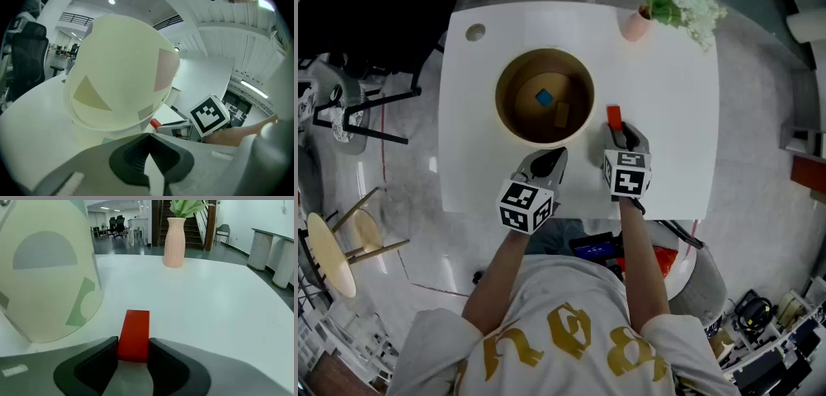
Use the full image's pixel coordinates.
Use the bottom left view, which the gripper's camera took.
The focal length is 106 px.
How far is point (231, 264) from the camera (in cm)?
29.6
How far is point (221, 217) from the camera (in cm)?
245.1
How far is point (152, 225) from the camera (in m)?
2.333
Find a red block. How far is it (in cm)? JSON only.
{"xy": [135, 328], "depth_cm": 11.3}
